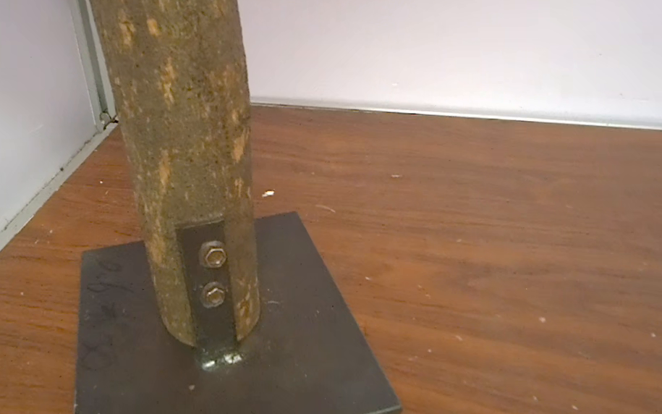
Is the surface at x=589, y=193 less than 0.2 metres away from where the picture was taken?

No.

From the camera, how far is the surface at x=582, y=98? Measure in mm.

483 millimetres.

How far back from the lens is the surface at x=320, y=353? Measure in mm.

246 millimetres.

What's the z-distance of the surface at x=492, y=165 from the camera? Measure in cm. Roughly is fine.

40 centimetres.

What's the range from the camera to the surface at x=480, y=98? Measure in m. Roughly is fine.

0.49 metres.

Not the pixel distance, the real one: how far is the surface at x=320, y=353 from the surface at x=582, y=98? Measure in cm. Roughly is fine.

36 centimetres.

